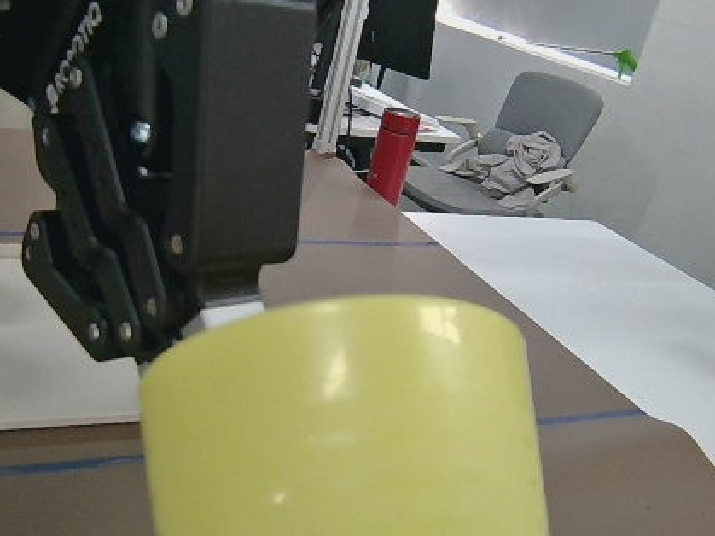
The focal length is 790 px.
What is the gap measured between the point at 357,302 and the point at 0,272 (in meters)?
0.730

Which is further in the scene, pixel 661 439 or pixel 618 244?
pixel 618 244

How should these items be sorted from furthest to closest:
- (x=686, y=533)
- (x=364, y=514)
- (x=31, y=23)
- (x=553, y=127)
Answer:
1. (x=553, y=127)
2. (x=686, y=533)
3. (x=31, y=23)
4. (x=364, y=514)

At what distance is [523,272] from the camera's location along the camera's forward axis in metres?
1.400

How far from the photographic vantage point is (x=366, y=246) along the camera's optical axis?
1.072 m

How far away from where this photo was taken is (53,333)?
2.276 feet

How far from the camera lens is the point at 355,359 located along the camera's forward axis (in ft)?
0.429

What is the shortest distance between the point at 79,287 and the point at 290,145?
0.315 ft

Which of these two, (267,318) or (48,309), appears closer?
(267,318)

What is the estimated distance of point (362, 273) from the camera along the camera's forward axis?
98.3cm

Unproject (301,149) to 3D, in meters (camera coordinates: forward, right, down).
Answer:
(0.209, -0.015, -0.031)

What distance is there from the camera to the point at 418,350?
0.135 meters

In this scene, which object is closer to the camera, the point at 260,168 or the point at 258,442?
the point at 258,442

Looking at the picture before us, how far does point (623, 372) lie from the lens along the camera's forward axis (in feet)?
3.708

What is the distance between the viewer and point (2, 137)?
1.143 metres

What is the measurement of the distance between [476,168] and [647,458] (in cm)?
248.2

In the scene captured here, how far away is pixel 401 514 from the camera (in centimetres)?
12.7

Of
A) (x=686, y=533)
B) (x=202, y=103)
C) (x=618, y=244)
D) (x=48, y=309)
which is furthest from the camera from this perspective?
(x=618, y=244)

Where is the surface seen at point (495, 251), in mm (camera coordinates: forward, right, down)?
(1470, 252, -30)

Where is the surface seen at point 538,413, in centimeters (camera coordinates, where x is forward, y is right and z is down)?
(76.8, 17.2, 14.0)

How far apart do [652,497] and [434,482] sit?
0.624 m

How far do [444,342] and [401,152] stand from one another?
47.31 inches
